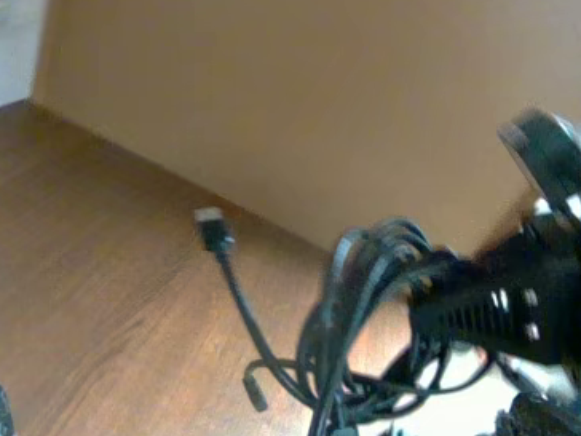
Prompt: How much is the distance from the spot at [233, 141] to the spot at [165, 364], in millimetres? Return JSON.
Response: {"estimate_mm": 450}

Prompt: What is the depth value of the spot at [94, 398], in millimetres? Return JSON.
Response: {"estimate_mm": 495}

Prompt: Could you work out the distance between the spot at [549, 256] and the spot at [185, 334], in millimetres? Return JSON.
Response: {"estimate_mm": 454}

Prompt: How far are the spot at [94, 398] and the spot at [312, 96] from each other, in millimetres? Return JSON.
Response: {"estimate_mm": 559}

